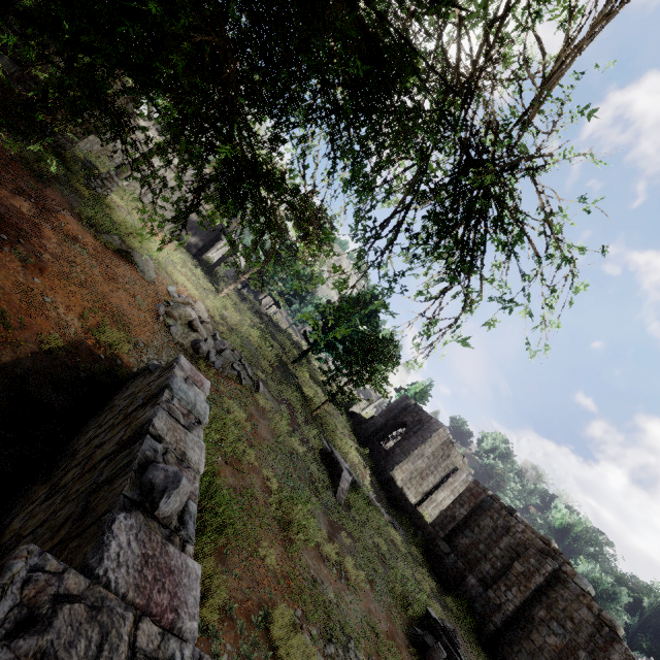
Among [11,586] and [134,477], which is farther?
[134,477]

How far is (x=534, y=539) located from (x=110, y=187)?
27539 mm

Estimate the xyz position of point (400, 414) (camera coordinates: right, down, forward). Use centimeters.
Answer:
(653, 776, 3048)

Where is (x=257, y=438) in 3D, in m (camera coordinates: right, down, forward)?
(-2.61, 3.90, 11.83)

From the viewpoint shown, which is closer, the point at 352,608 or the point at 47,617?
the point at 47,617

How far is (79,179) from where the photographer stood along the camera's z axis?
13.9 meters

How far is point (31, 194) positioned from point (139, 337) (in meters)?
5.40

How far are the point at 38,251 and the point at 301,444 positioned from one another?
11.2 m

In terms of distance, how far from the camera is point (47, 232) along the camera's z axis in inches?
351

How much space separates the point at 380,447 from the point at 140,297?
23.6 m

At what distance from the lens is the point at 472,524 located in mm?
20422

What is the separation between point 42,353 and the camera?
6324 millimetres

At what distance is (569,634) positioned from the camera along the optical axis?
14492mm

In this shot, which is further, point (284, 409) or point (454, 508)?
point (454, 508)

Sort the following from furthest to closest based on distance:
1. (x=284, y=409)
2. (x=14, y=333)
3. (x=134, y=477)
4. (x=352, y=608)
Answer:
(x=284, y=409) → (x=352, y=608) → (x=14, y=333) → (x=134, y=477)

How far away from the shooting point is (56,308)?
24.1 feet

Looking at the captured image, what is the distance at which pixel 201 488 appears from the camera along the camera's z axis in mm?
6977

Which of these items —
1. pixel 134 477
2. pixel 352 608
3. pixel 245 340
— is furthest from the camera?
pixel 245 340

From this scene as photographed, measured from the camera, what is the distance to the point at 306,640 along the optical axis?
6.46 metres

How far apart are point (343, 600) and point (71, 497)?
354 inches

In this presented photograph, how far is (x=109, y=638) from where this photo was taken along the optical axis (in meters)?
1.50

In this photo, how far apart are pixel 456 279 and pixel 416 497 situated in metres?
30.5

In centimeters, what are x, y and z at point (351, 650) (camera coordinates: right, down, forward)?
(50, 757, 780)
